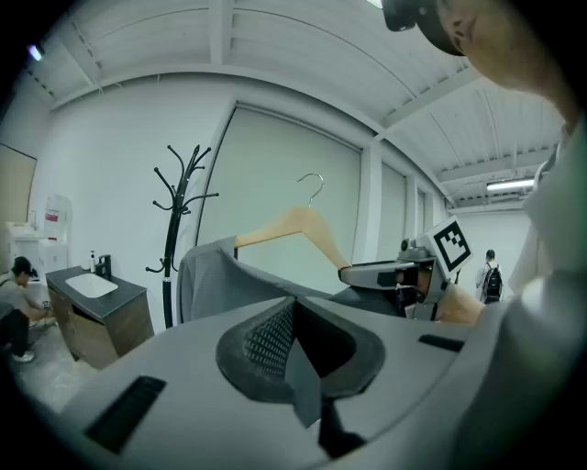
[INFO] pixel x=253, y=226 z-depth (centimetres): 117.2
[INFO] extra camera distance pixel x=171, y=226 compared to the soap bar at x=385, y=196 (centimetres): soap bar not visible
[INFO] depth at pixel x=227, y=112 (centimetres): 96.2
